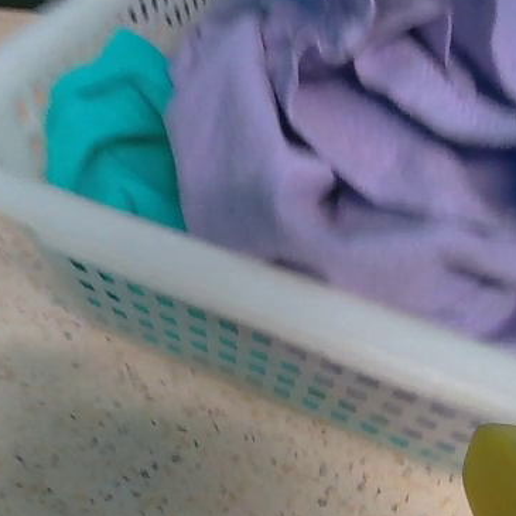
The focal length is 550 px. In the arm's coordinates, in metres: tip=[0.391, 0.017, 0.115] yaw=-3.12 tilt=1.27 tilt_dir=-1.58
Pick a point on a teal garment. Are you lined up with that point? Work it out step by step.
Teal garment: pixel (110, 123)
Spot straight below the gripper: below the image
Gap right in the image ≈ -0.026 m
Gap up in the image ≈ 0.113 m
Image right, in the arm's axes = (cos(yaw), sin(yaw)) = (cos(-3.12), sin(-3.12)) = (-1.000, -0.022)
Image up, in the arm's axes = (-sin(yaw), cos(yaw)) = (0.022, -1.000)
Move = gap right × image right + gap up × image up = -0.026 × (-1.000, -0.022) + 0.113 × (0.022, -1.000) = (0.028, -0.112) m
Target = tip + move = (0.391, 0.017) + (0.028, -0.112) = (0.419, -0.095) m
Length of the move = √(0.028² + (-0.112)²) = 0.115 m
Lined up (within 0.02 m)? 0.115 ≥ 0.02, so no
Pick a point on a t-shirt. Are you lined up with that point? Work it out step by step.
T-shirt: pixel (396, 123)
Spot straight below the gripper: below the image
Gap right in the image ≈ 0.053 m
Gap up in the image ≈ 0.084 m
Image right, in the arm's axes = (cos(yaw), sin(yaw)) = (cos(-3.12), sin(-3.12)) = (-1.000, -0.022)
Image up, in the arm's axes = (-sin(yaw), cos(yaw)) = (0.022, -1.000)
Move = gap right × image right + gap up × image up = 0.053 × (-1.000, -0.022) + 0.084 × (0.022, -1.000) = (-0.051, -0.085) m
Target = tip + move = (0.391, 0.017) + (-0.051, -0.085) = (0.340, -0.068) m
Length of the move = √((-0.051)² + (-0.085)²) = 0.099 m
Lined up (within 0.02 m)? 0.099 ≥ 0.02, so no
